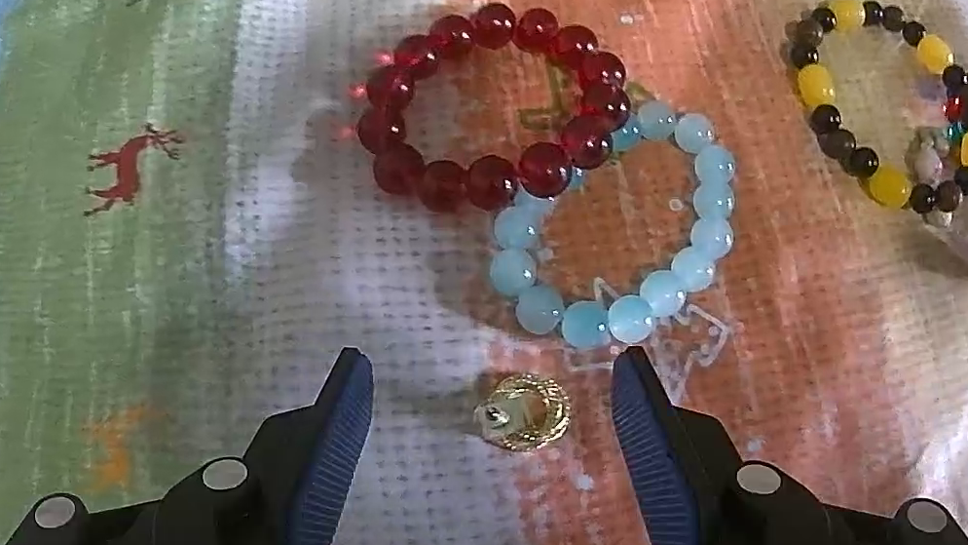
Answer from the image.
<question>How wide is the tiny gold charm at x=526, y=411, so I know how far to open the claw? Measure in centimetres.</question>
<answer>2.2 cm</answer>
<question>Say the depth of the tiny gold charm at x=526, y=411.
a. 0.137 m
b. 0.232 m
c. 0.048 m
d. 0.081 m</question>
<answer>a</answer>
